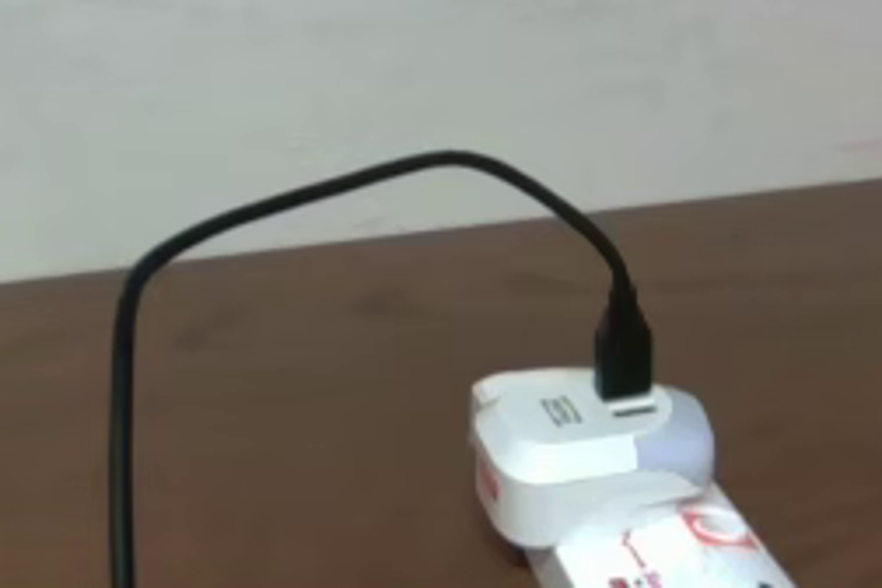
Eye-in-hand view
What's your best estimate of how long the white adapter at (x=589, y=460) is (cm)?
about 7.0 centimeters
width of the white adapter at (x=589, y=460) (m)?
about 0.050 meters
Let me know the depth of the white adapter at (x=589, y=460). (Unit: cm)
about 33.3 centimeters
